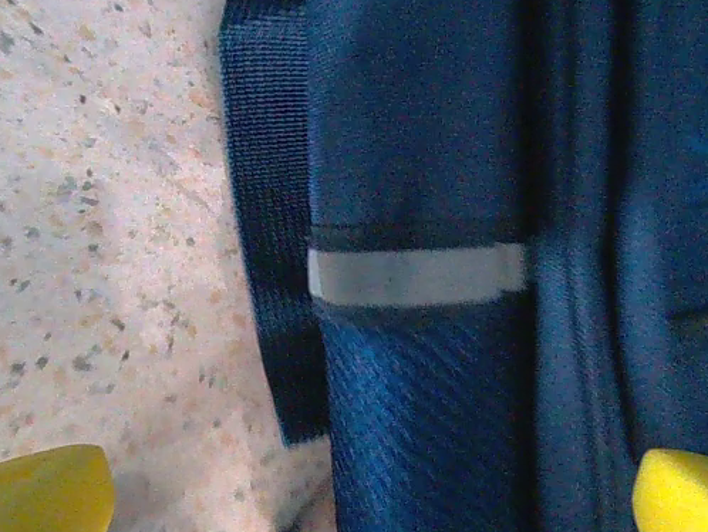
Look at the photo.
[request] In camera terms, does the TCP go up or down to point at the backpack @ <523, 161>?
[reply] Move up in the image.
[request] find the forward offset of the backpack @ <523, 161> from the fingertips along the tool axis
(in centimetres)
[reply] 4.4 centimeters more.
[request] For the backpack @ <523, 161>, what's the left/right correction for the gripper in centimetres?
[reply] 3.1 centimeters right, roughly.
